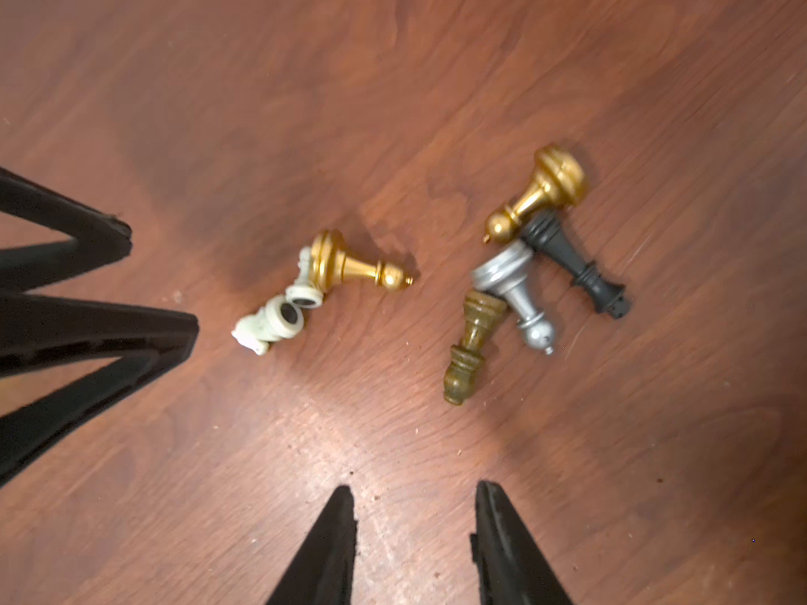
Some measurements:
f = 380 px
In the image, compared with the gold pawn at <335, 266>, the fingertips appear lower.
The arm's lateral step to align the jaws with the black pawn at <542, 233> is 4 cm right.
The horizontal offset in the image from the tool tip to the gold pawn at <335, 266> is 4 cm left.
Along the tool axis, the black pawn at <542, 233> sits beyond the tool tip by 8 cm.
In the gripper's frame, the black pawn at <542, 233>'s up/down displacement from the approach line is 4 cm up.
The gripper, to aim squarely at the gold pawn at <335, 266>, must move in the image up.
